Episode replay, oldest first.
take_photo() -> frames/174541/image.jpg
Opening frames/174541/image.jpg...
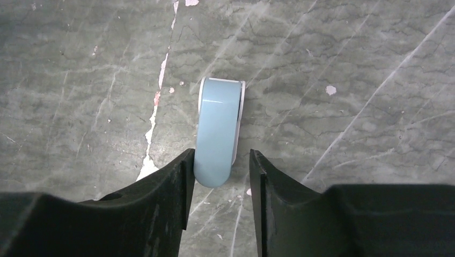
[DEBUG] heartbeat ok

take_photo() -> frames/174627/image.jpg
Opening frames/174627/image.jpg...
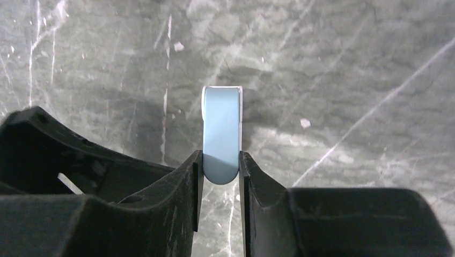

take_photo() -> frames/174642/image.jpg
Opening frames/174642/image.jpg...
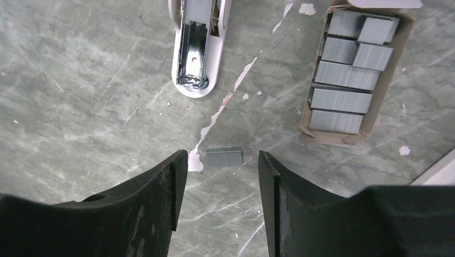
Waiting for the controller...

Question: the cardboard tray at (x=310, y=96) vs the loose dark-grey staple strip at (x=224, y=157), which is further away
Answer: The loose dark-grey staple strip

